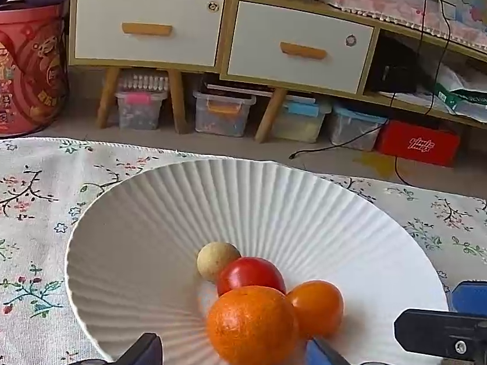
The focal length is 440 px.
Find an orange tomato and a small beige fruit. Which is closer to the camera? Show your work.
Orange tomato: pixel (316, 303), depth ≈ 21.6 cm
Small beige fruit: pixel (216, 255), depth ≈ 24.4 cm
Depths: 21.6 < 24.4
Closer to the camera: orange tomato
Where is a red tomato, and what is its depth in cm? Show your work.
Location: (248, 270)
Opposite edges: (218, 277), (280, 274)
Size in pixels = √((280 - 218)² + (277 - 274)²) = 62 px
True size ≈ 3.3 cm
Depth = focal length × true size / size in pixels = 440 × 3.3 / 62 = 23.4 cm
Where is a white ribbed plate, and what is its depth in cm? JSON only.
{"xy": [132, 279], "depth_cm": 22.5}
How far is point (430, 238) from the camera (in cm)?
36.0
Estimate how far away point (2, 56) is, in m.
0.907
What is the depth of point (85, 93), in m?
1.141
